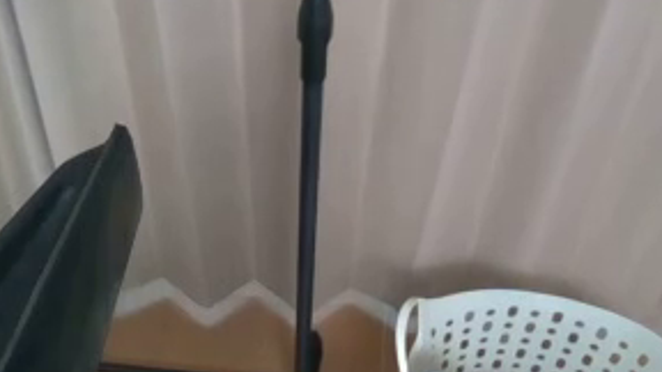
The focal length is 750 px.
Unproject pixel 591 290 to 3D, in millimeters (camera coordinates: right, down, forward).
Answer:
(500, 200, 1408)

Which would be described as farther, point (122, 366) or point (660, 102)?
point (122, 366)

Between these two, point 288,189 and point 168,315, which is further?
point 168,315

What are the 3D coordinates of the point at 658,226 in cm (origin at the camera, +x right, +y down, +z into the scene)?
(56.6, 7.0, 126.6)

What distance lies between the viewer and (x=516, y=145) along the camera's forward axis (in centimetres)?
117.5

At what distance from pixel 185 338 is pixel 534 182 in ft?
2.361

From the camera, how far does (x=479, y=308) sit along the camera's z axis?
45.47 inches

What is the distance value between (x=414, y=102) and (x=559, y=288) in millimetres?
515

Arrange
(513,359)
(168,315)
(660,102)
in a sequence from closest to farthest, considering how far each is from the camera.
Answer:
(660,102) < (513,359) < (168,315)

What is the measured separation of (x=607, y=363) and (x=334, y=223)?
508mm

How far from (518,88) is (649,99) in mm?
189

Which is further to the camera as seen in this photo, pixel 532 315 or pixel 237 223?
pixel 237 223

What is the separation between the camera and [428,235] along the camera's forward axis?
4.239 ft

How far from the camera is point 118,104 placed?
46.36 inches

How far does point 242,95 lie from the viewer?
1.176m

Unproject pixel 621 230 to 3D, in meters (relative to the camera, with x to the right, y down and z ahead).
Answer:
(0.508, 0.078, 1.282)

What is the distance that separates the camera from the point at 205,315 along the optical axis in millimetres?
1478

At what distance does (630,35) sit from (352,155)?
464 mm

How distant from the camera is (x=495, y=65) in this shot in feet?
3.459

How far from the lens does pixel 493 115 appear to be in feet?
3.704

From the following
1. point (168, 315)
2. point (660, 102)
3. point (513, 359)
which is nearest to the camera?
point (660, 102)

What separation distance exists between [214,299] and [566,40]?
817 millimetres

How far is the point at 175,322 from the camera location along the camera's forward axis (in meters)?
1.470
